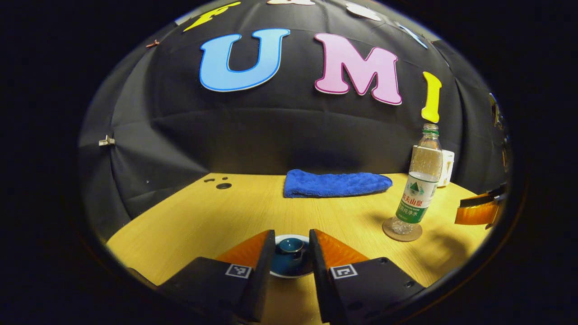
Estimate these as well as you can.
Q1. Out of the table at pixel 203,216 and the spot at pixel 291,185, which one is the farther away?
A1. spot at pixel 291,185

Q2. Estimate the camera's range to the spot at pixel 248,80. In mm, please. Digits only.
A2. 353

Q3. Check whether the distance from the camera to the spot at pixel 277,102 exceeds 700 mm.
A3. no

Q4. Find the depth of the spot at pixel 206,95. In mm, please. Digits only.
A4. 372

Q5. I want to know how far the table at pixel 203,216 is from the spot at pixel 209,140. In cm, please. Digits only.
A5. 32.6

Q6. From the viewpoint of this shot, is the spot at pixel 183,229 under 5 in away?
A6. no

